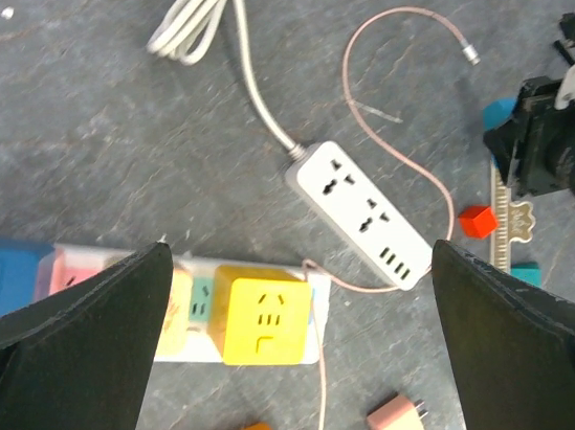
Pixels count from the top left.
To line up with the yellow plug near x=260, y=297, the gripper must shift left.
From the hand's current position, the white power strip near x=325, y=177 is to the right.
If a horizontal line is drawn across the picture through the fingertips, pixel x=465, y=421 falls below it.
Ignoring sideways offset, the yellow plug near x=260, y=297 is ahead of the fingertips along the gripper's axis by 0.063 m.
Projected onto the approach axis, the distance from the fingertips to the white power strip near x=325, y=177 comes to 0.180 m.
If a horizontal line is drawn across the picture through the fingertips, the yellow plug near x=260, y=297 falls below it.
